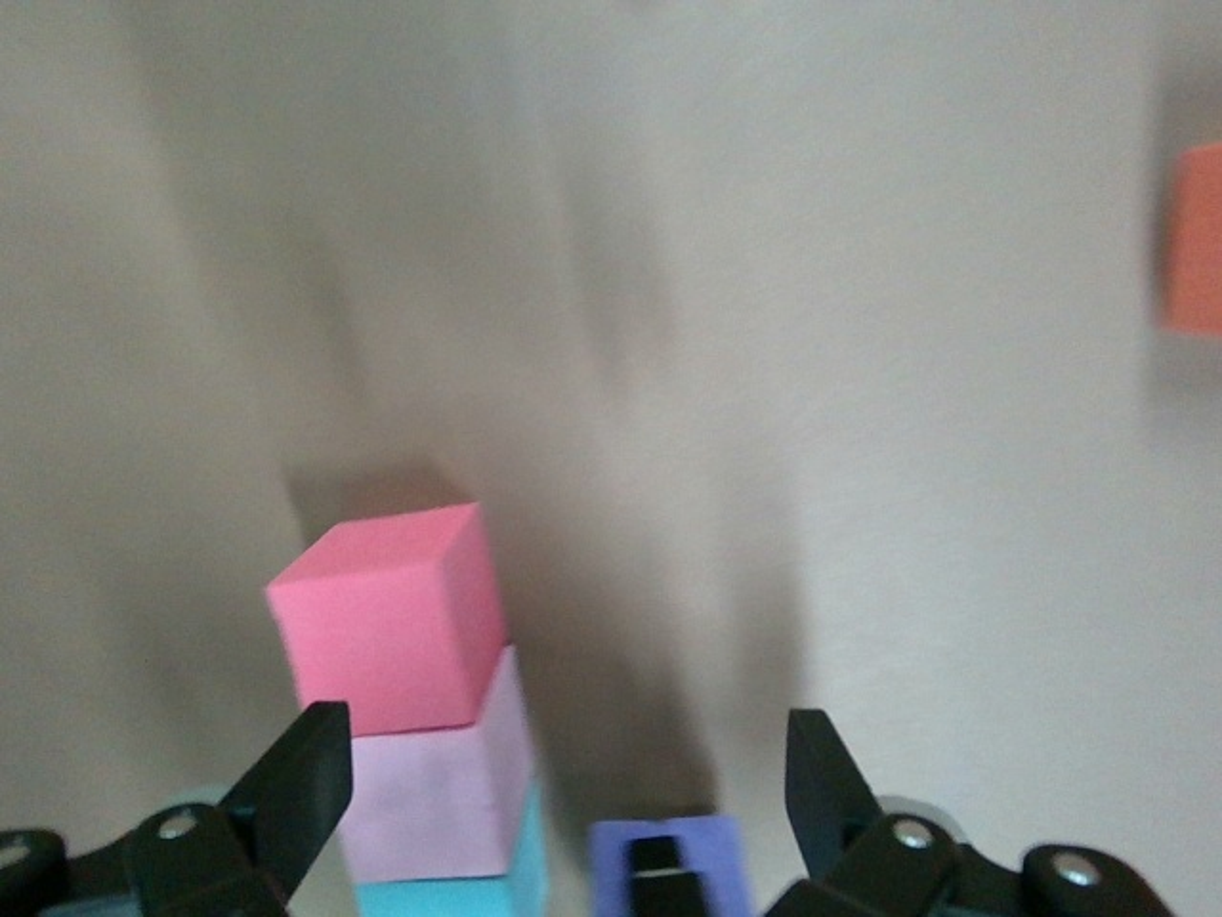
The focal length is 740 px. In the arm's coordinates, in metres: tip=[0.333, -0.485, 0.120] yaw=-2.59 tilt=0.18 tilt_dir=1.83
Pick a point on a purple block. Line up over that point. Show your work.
Purple block: pixel (440, 797)
Spot straight below the gripper: (606, 540)
Error right in the picture ≈ -0.056 m
Error up in the picture ≈ -0.074 m
Picture right, in the arm's axes = (cos(yaw), sin(yaw)) = (cos(-2.59), sin(-2.59)) = (-0.852, -0.524)
Picture up, in the arm's axes = (-sin(yaw), cos(yaw)) = (0.524, -0.852)
Move = error right · picture right + error up · picture up = -0.056 · (-0.852, -0.524) + (-0.074) · (0.524, -0.852) = (0.009, 0.092) m
Target = tip + move = (0.333, -0.485) + (0.009, 0.092) = (0.342, -0.393) m
Length of the move = √(0.009² + 0.092²) = 0.092 m
Lined up to begin with (within 0.02 m)? 0.092 ≥ 0.02, so no
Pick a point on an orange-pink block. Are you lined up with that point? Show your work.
Orange-pink block: pixel (388, 610)
Spot straight below the gripper: (606, 540)
Error right in the picture ≈ -0.067 m
Error up in the picture ≈ -0.002 m
Picture right, in the arm's axes = (cos(yaw), sin(yaw)) = (cos(-2.59), sin(-2.59)) = (-0.852, -0.524)
Picture up, in the arm's axes = (-sin(yaw), cos(yaw)) = (0.524, -0.852)
Move = error right · picture right + error up · picture up = -0.067 · (-0.852, -0.524) + (-0.002) · (0.524, -0.852) = (0.056, 0.037) m
Target = tip + move = (0.333, -0.485) + (0.056, 0.037) = (0.389, -0.448) m
Length of the move = √(0.056² + 0.037²) = 0.067 m
Lined up (within 0.02 m)? 0.067 ≥ 0.02, so no
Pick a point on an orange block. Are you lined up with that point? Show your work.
Orange block: pixel (1194, 268)
Spot straight below the gripper: (606, 540)
Error right in the picture ≈ 0.202 m
Error up in the picture ≈ 0.099 m
Picture right, in the arm's axes = (cos(yaw), sin(yaw)) = (cos(-2.59), sin(-2.59)) = (-0.852, -0.524)
Picture up, in the arm's axes = (-sin(yaw), cos(yaw)) = (0.524, -0.852)
Move = error right · picture right + error up · picture up = 0.202 · (-0.852, -0.524) + 0.099 · (0.524, -0.852) = (-0.120, -0.190) m
Target = tip + move = (0.333, -0.485) + (-0.120, -0.190) = (0.213, -0.675) m
Length of the move = √((-0.120)² + (-0.190)²) = 0.225 m
Lined up (within 0.02 m)? 0.225 ≥ 0.02, so no
